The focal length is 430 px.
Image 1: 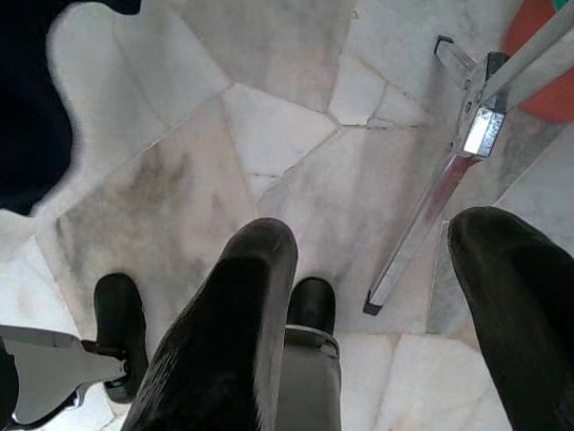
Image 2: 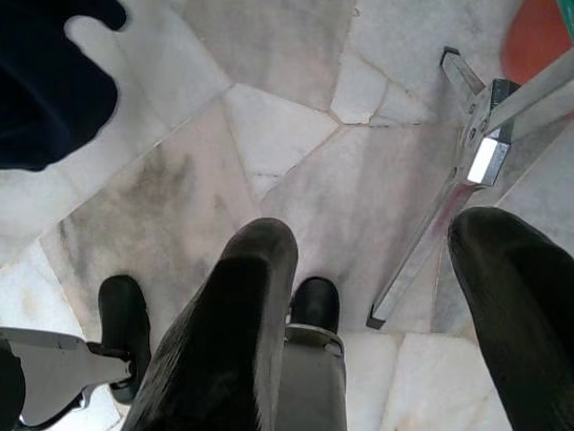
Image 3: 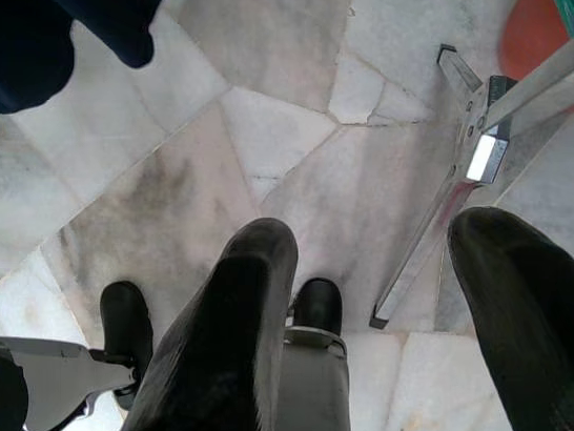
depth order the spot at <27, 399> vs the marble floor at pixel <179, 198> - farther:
the marble floor at pixel <179, 198>
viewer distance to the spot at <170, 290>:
63.9 centimetres
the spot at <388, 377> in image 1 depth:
61.4 centimetres
